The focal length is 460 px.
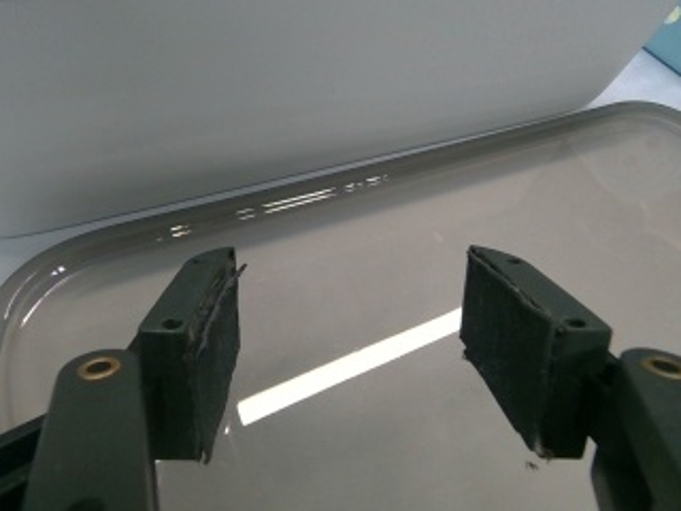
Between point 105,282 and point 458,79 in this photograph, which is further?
point 458,79

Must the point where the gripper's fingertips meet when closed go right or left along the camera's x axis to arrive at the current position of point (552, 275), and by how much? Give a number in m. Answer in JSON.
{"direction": "right", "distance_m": 0.074}

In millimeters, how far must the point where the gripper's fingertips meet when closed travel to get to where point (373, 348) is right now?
33

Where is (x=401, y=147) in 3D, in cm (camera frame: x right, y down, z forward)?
(2.3, -4.2, 18.4)

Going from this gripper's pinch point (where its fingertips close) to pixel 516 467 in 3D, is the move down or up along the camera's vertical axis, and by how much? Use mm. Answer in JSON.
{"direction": "down", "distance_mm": 49}

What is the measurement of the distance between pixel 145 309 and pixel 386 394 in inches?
2.87

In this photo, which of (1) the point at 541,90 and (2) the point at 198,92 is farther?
(1) the point at 541,90

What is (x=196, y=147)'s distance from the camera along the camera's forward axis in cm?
13.4

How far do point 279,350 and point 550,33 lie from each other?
0.143 metres

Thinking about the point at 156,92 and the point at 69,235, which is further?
the point at 69,235

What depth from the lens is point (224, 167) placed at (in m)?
0.147

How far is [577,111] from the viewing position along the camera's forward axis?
0.759 feet

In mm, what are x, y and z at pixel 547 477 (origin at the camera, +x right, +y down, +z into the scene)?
(55, 59, 127)

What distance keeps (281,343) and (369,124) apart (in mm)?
82

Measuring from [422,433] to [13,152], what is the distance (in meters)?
0.127

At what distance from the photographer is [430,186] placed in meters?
0.183

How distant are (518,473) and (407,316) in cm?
5.2

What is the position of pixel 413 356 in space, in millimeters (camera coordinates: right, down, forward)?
(21, 30, 139)

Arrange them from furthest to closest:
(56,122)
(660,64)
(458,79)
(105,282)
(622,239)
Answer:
(660,64) > (622,239) > (458,79) > (105,282) > (56,122)

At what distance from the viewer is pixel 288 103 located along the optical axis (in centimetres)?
13.6

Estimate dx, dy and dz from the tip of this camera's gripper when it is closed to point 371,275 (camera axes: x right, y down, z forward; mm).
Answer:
(9, -1, 39)

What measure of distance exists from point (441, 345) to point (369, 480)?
4.6cm

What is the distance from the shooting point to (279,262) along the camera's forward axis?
0.487ft

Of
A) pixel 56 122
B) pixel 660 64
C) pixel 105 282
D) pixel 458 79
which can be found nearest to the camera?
pixel 56 122

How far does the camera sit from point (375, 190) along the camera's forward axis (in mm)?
176

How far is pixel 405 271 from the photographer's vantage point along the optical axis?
0.157 metres

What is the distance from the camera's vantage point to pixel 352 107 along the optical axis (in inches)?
5.92
